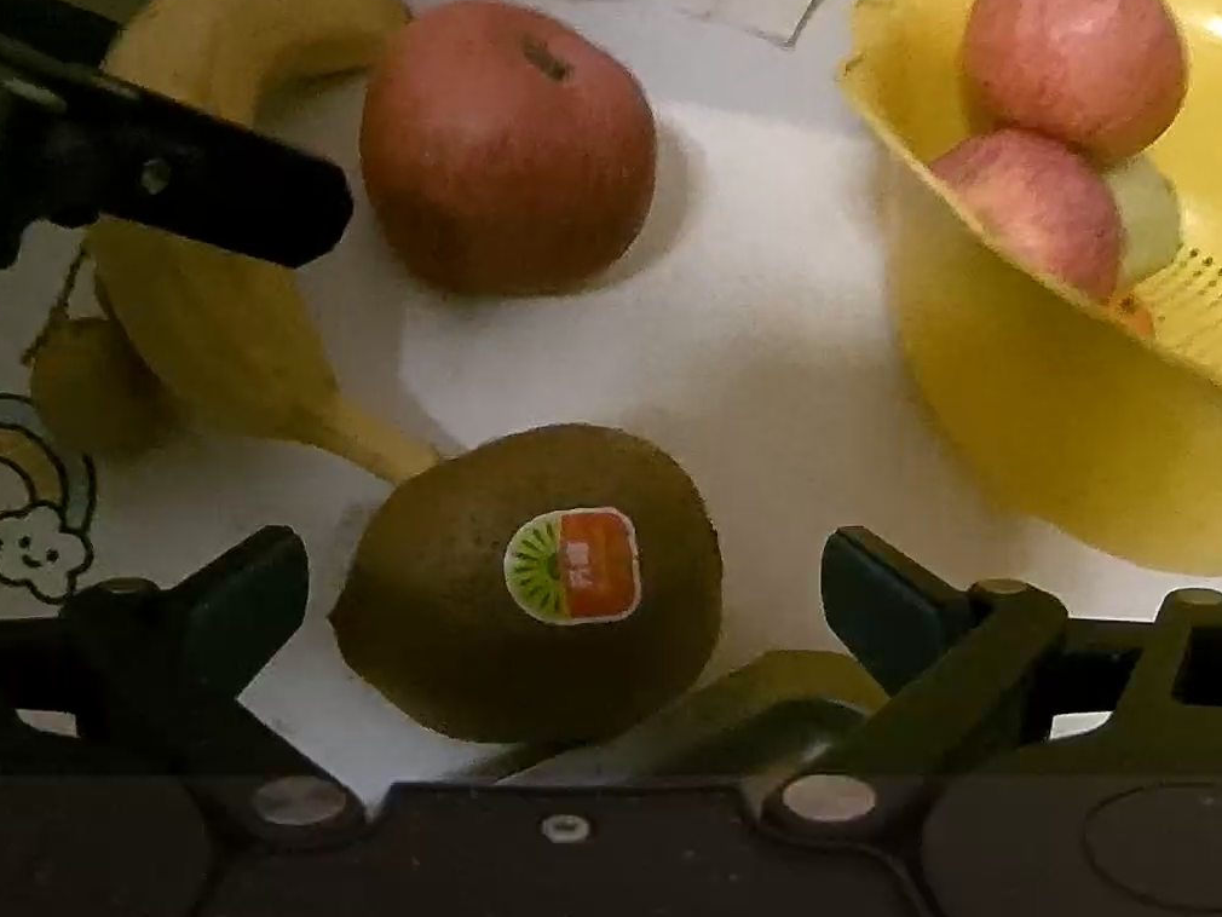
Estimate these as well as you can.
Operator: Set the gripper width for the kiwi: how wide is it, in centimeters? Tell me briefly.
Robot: About 6.4 centimetres.
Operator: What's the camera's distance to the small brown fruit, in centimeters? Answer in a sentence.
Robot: The depth is 16.0 centimetres.
